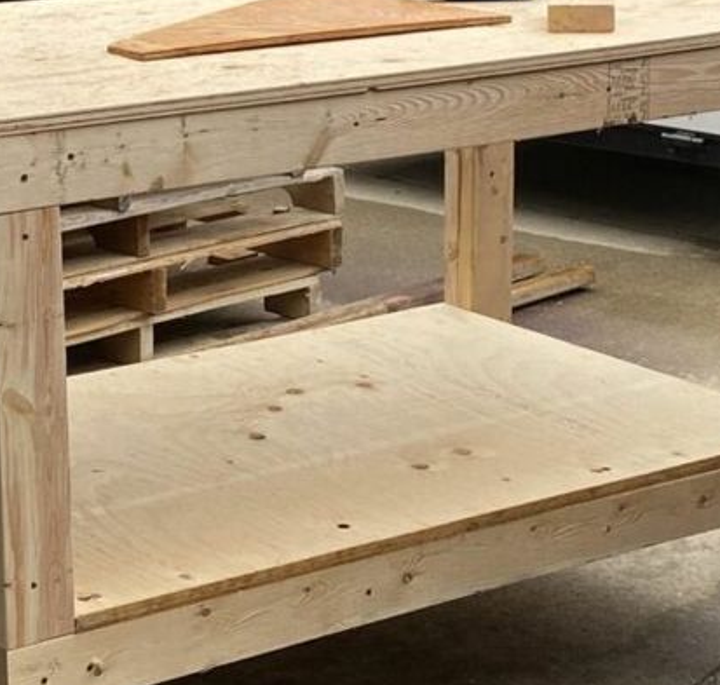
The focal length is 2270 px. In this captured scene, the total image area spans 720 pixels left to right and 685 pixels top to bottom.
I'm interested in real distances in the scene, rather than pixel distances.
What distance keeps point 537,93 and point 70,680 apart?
1.14 metres

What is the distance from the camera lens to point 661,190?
7697 millimetres

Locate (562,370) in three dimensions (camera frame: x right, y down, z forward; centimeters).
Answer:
(39, 5, 435)

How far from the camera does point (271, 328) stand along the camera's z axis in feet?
18.5

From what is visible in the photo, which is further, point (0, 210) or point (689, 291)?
point (689, 291)

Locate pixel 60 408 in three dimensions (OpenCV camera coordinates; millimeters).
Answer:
(-410, 91, 3100)

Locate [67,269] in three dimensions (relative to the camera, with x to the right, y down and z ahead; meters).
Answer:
(-0.68, -0.17, 5.23)

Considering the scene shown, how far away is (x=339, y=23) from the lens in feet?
12.0

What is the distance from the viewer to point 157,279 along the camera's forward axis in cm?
539

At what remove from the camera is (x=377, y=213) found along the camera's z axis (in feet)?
24.0

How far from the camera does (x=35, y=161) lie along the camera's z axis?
300 cm

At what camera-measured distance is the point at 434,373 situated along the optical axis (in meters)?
4.33

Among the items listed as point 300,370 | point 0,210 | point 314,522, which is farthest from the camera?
point 300,370

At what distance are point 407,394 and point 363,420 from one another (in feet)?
0.56

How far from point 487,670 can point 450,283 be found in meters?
0.99

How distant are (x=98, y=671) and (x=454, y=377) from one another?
128 centimetres

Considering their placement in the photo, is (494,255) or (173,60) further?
(494,255)

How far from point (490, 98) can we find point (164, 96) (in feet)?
1.86

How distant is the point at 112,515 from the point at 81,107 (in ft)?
2.69

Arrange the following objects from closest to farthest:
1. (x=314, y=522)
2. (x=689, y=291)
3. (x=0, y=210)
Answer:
(x=0, y=210), (x=314, y=522), (x=689, y=291)

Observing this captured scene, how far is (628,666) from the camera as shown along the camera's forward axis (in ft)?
13.3

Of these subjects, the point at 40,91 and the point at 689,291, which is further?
the point at 689,291

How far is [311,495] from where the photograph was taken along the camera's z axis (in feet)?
12.1
